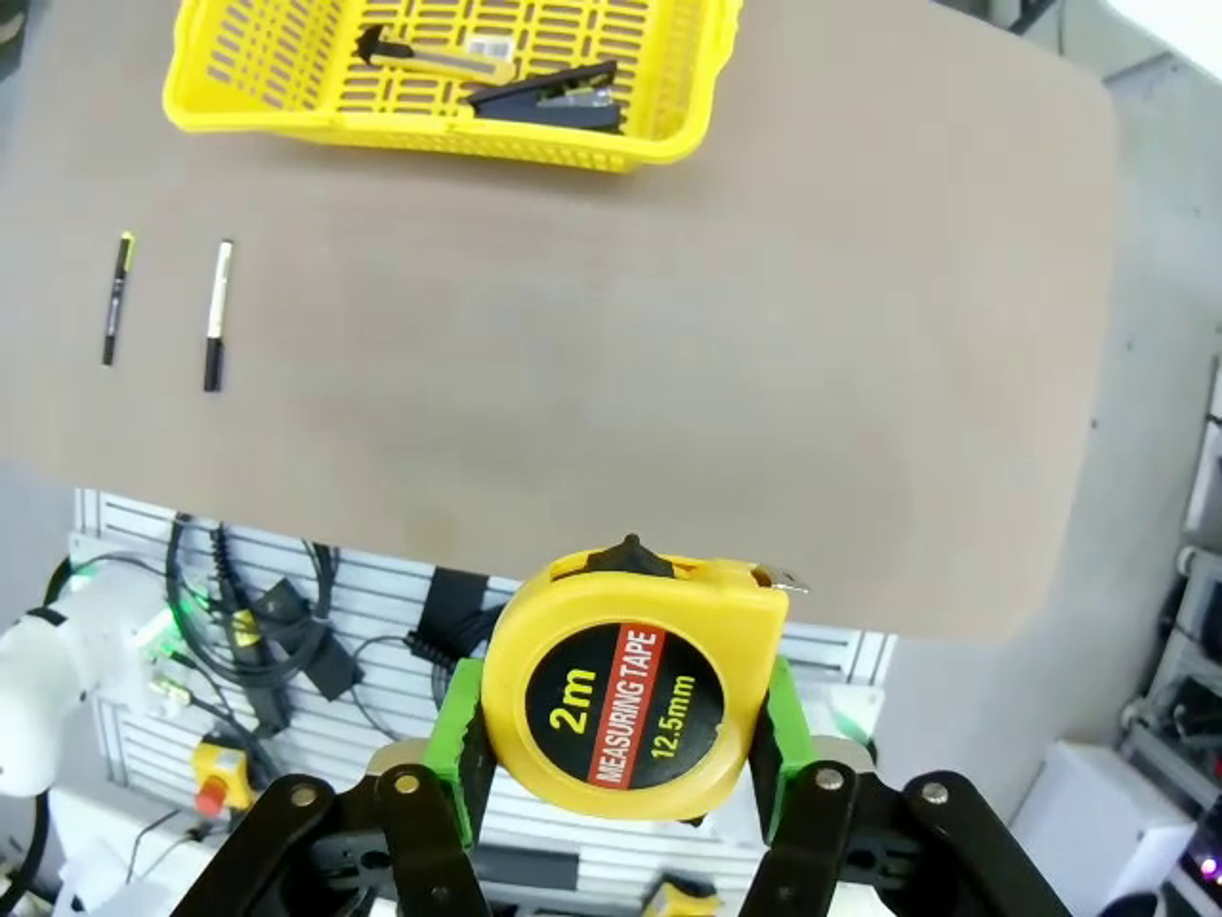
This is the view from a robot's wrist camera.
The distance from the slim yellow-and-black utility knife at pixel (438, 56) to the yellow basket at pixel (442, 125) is 0.219 m.
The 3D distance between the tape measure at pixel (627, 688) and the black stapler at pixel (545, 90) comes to 0.501 m.
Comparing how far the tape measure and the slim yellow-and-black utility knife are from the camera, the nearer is the tape measure.
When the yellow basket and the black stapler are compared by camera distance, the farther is the black stapler.
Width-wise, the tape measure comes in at 0.051 m.
